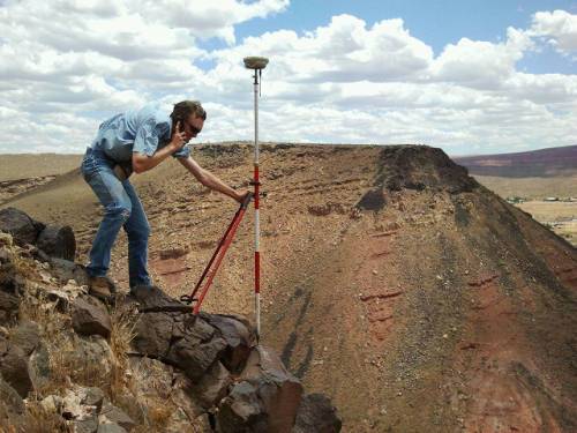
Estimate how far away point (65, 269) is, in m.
6.512
